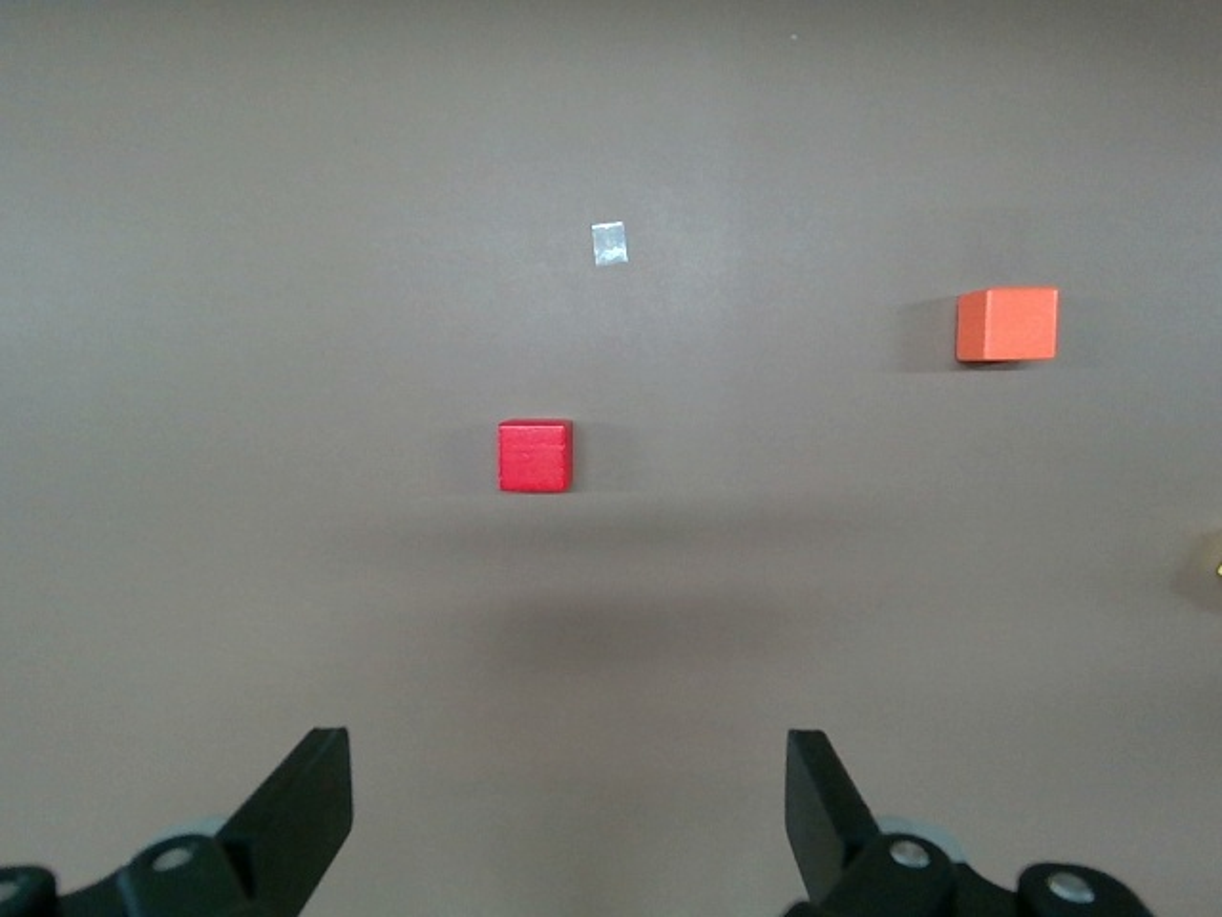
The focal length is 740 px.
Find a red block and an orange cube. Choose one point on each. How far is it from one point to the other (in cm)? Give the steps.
Red block: pixel (537, 447), depth ≈ 52.8 cm
Orange cube: pixel (1007, 323), depth ≈ 50.5 cm
Difference in the image plane ≈ 33.5 cm
Depth difference = 52.8 - 50.5 = 2.3 cm
Total distance = sqrt(difference in the image plane^2 + depth difference^2) = sqrt(33.5^2 + 2.3^2) = 33.6 cm
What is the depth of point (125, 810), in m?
0.628
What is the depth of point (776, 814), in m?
0.614
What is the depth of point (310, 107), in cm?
54.3
